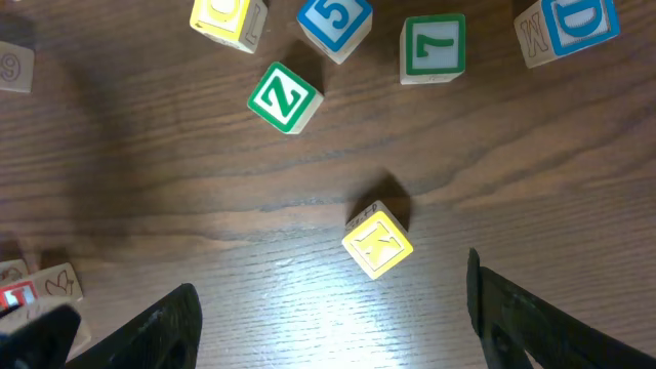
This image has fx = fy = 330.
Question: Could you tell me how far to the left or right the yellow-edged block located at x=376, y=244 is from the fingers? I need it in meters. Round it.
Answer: Right 0.03 meters.

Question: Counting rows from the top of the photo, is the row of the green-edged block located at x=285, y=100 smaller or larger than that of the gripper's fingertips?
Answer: The row number is smaller for the green-edged block located at x=285, y=100.

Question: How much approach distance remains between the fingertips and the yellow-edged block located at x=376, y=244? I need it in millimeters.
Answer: 85 millimeters.

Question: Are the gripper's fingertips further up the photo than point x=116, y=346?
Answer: Yes.

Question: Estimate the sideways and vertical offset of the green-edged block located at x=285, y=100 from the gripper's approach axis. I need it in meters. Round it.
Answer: It's 0.02 meters left and 0.04 meters up.

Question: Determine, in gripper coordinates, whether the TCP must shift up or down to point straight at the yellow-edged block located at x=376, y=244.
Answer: You'd move down.

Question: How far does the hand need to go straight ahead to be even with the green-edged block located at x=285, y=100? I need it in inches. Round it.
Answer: 4 inches.

